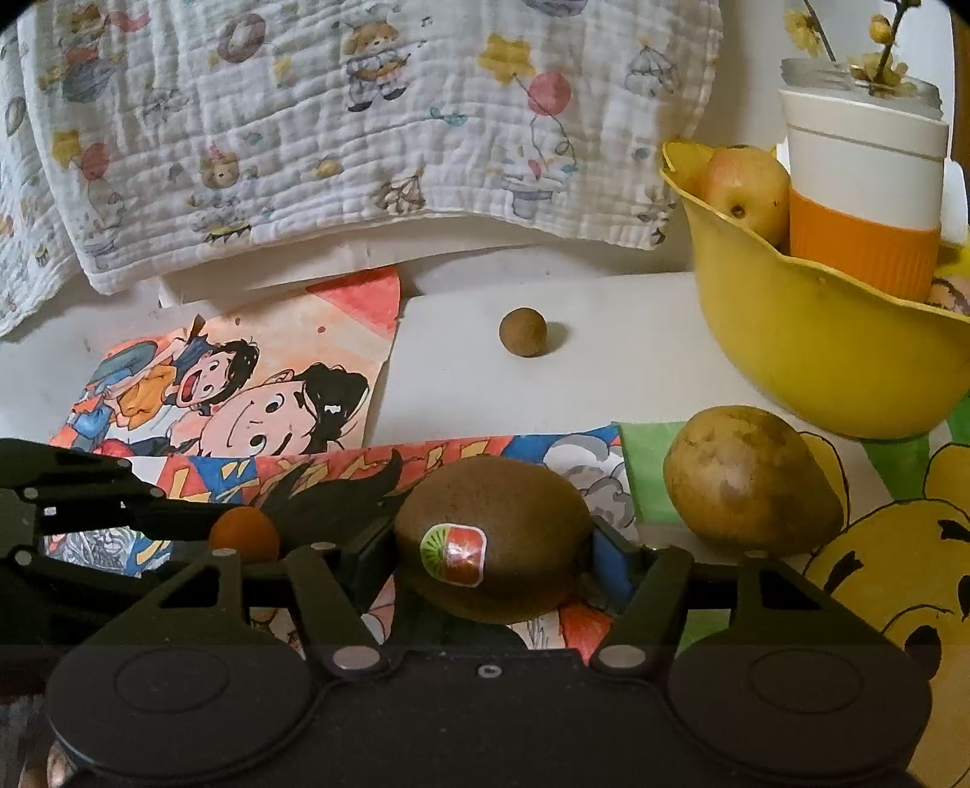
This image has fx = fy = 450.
Prompt: If the two were slid sideways, each keeping its distance from the camera, until they overlapped in the picture, which of the small nut at (523,331) or the kiwi would be on top?
Response: the kiwi

Prompt: With fake shallow focus locked on the nearest part of the scene, which of the small nut at (523,331) or the kiwi would look softer?
Response: the small nut

Prompt: Would choosing the small nut at (523,331) be an error if the request was for whichever of the small nut at (523,331) and the pear is further left in the image?
Response: no

Prompt: Suppose the apple is pushed on its right side, camera view. Does it slide toward the small nut at (523,331)?
Response: yes

Prompt: In Hebrew reading order, which of the kiwi or the apple would be read first?
Response: the apple

Prompt: Explaining to a person looking back at the camera: is the kiwi on their left or right relative to the pear?
Response: right

